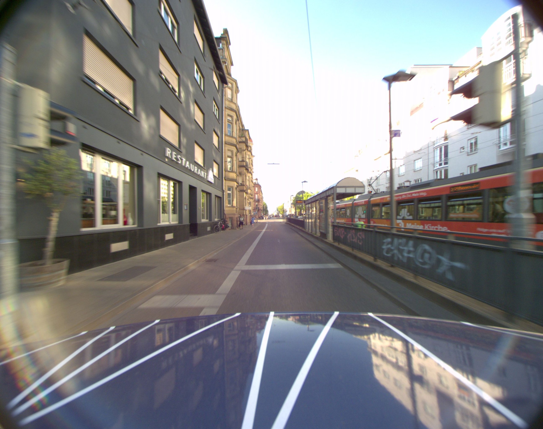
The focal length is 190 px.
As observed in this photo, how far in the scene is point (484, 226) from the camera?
7.20m

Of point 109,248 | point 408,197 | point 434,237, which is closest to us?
point 109,248

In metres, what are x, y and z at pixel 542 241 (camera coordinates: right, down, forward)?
(8.01, 0.73, 5.65)

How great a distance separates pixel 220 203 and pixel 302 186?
8250 mm

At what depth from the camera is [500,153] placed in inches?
654

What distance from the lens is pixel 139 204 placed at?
7.22m

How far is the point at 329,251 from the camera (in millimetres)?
8331

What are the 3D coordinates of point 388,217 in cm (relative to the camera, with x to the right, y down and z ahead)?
(271, 3, 445)

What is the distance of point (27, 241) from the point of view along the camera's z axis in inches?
157

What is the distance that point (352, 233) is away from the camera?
6.33 metres

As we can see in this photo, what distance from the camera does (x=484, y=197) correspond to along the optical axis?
23.7 feet

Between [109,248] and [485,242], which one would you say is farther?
[485,242]

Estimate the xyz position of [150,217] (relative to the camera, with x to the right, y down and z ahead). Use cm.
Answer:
(-496, 2, 775)

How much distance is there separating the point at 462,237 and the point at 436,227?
4.35ft

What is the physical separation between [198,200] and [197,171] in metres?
1.93

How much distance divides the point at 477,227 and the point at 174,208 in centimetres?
1372

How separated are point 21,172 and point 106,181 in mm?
3777

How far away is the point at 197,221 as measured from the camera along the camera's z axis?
1269 centimetres

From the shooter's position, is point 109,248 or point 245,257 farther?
point 245,257

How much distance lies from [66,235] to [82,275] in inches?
44.3

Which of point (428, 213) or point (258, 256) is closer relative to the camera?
point (258, 256)

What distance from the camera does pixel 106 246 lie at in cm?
561

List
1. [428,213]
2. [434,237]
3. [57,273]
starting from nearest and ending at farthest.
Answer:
[57,273], [434,237], [428,213]
